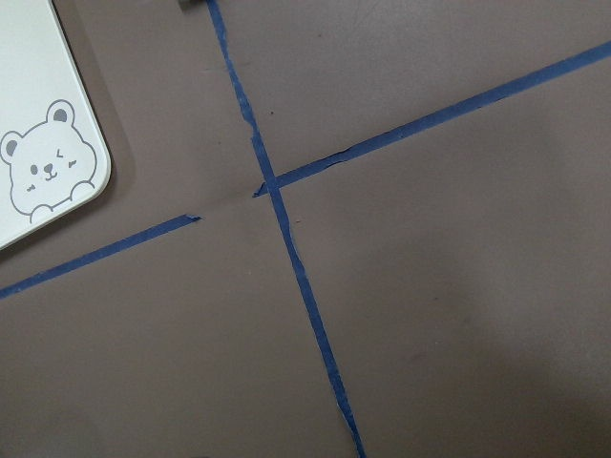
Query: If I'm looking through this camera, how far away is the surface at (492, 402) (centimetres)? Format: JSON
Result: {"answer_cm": 33.3}
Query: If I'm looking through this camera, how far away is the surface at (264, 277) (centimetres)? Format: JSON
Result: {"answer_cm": 38.1}
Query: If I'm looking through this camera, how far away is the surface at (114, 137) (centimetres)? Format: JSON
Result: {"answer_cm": 42.1}
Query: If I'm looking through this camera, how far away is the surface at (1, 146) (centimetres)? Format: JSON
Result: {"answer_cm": 45.7}
